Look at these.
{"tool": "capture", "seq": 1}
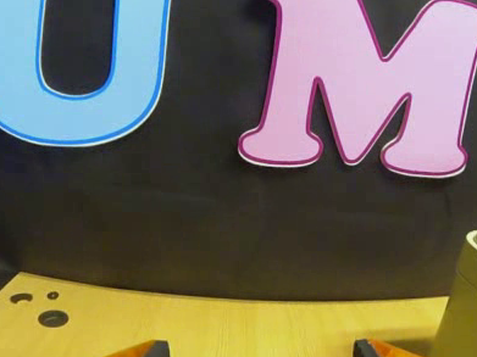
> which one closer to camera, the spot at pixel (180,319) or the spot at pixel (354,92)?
spot at pixel (354,92)
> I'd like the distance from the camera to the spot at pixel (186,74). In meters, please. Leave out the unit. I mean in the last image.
0.489
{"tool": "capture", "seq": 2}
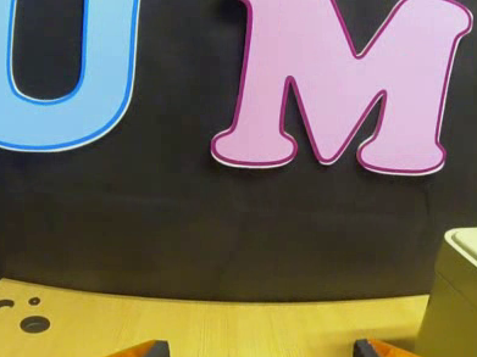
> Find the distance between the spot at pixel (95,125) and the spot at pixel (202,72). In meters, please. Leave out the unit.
0.162
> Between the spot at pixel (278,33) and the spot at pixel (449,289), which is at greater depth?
spot at pixel (278,33)
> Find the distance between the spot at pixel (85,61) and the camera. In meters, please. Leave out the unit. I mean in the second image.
0.453
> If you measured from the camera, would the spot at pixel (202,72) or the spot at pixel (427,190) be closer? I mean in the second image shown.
spot at pixel (202,72)
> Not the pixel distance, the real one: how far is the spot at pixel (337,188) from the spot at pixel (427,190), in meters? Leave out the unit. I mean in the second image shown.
0.160
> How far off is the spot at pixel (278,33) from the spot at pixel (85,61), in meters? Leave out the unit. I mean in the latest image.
0.252
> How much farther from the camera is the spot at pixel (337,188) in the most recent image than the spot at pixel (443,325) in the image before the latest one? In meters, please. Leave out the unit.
0.149
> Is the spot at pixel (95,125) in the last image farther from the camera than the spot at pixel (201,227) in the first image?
no
